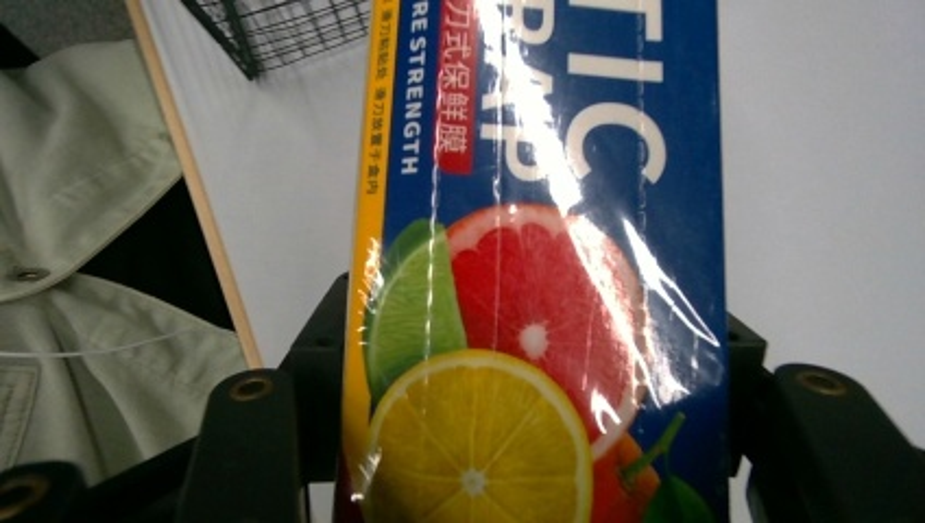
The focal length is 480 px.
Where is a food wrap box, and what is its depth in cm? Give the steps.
Position in the image: (537, 371)
Edges: (354, 261), (723, 261)
Size in pixels = 723 - 354 = 369 px
Real size ~ 5.7 cm
Distance from the camera = focal length * real size / size in pixels = 480 * 5.7 / 369 = 7.4 cm
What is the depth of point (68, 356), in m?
0.234
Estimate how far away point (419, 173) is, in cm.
7.5
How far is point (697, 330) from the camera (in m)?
0.071
